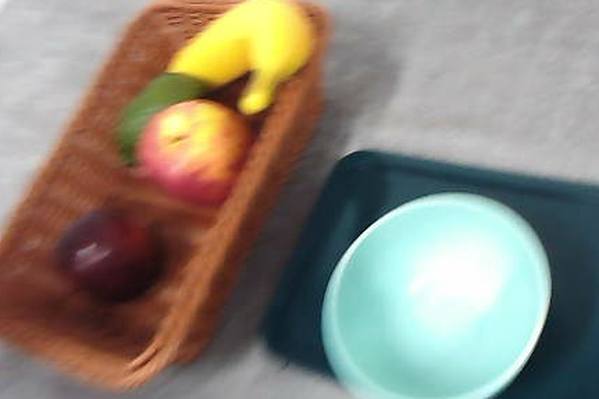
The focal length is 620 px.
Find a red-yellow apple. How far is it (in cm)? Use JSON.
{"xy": [192, 149], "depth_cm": 41.8}
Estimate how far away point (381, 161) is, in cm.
44.6
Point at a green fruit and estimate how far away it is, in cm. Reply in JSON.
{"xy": [154, 100], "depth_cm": 45.5}
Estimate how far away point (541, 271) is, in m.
0.316
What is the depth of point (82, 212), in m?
0.495
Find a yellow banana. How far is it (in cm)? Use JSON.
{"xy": [243, 46], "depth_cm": 44.1}
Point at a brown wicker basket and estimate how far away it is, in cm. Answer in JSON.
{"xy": [47, 202], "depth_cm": 47.8}
